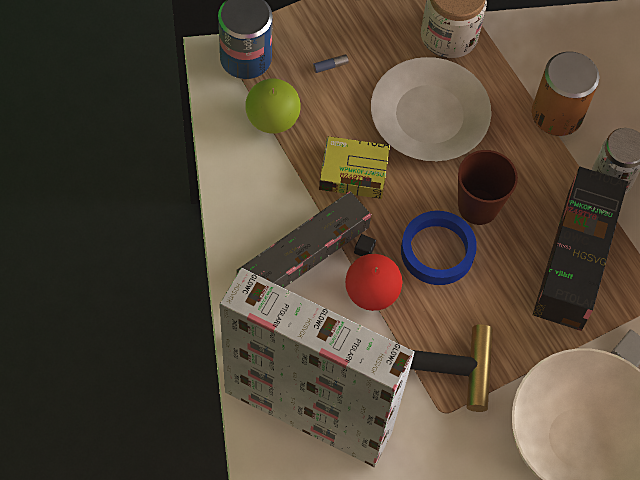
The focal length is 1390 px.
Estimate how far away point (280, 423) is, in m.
1.765
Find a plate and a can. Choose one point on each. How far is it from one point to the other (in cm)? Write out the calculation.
Plate: pixel (431, 109), depth ≈ 196.7 cm
Can: pixel (565, 93), depth ≈ 186.4 cm
Offset across the image ≈ 17.2 cm
Depth offset = 196.7 - 186.4 = 10.3 cm
Distance = sqrt(offset across the image^2 + depth offset^2) = sqrt(17.2^2 + 10.3^2) = 20.0 cm
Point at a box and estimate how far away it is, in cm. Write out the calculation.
Pixel: (311, 242)
Edges: (293, 230), (317, 263)
Span in the image = sqrt((317 - 293)^2 + (263 - 230)^2) = 41 px
Actual span ≈ 5.5 cm
Depth = focal length * actual span / span in the image = 1390 * 5.5 / 41 = 186.5 cm
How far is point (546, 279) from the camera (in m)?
1.786
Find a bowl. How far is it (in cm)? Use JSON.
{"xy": [579, 417], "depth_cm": 178.0}
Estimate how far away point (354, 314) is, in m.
1.834
